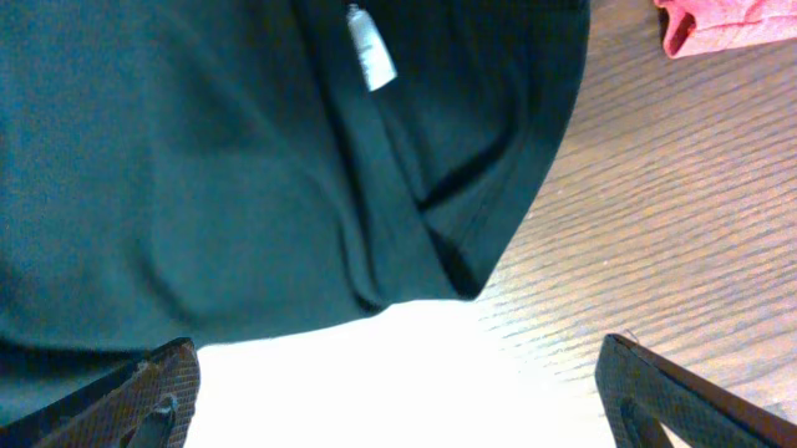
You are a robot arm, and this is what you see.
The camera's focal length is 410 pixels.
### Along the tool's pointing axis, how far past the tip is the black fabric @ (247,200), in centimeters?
8.9 cm

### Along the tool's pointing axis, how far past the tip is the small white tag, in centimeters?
10.1 cm

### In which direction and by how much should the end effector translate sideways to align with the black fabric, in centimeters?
left 6.4 cm

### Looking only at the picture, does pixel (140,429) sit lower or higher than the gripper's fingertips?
lower

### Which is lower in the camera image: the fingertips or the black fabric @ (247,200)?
the fingertips

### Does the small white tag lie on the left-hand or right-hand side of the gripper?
left

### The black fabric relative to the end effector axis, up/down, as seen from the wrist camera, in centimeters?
up 0.7 cm

